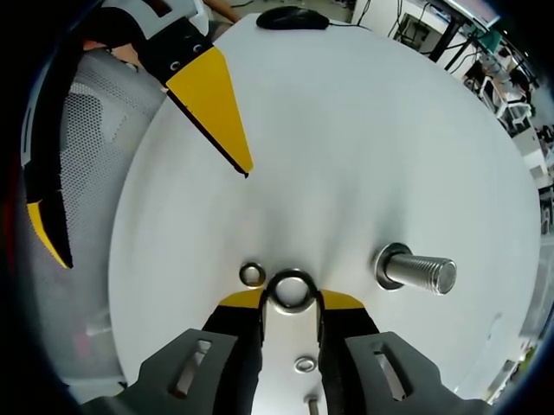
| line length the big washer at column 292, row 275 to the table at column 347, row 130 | 0.123 meters |
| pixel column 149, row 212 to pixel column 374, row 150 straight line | 0.202 meters |
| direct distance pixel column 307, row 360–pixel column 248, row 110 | 0.218 meters |
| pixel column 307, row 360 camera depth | 0.110 meters |
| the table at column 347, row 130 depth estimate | 0.138 meters |
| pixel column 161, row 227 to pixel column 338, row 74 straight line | 0.227 meters |
